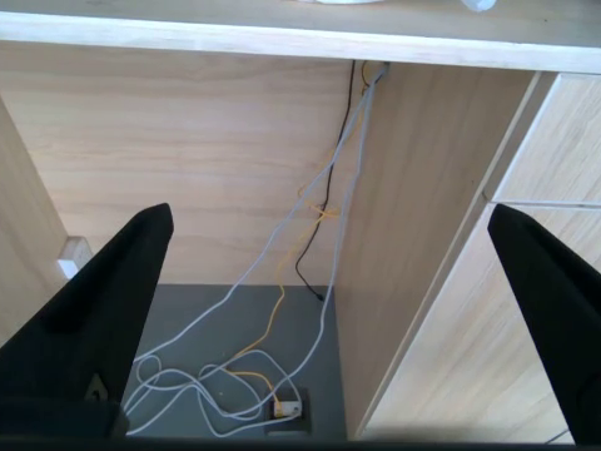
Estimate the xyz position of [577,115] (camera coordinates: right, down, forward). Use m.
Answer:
(0.213, -0.084, 0.322)

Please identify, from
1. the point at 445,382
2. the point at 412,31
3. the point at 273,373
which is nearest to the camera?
the point at 412,31

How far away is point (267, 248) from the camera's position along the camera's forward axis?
116.7 centimetres

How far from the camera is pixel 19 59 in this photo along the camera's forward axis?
2.626 ft

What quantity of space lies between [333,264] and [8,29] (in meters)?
1.007

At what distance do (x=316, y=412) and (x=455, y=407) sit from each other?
0.407 meters

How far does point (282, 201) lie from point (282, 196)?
0.058 ft

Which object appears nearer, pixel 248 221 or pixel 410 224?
pixel 410 224

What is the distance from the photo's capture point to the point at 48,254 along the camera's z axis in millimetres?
1031

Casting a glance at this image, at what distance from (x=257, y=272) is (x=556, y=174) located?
0.960 meters

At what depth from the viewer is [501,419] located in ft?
2.628

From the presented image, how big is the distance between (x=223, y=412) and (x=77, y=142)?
0.721m

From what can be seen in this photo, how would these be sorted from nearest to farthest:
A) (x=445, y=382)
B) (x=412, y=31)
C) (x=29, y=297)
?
(x=412, y=31) → (x=445, y=382) → (x=29, y=297)

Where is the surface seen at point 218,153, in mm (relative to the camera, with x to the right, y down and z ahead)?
(-178, -158, 946)

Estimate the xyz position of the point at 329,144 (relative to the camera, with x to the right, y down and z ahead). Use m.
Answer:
(0.068, -0.174, 0.927)

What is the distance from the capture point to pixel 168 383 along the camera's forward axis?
109.1 cm

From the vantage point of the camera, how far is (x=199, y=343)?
115.8 cm

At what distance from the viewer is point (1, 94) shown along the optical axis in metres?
0.849

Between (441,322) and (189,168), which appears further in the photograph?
(189,168)

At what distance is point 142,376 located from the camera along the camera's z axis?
43.53 inches

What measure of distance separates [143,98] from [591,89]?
2.542ft

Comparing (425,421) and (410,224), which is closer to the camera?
(410,224)

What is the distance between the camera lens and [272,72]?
818 mm
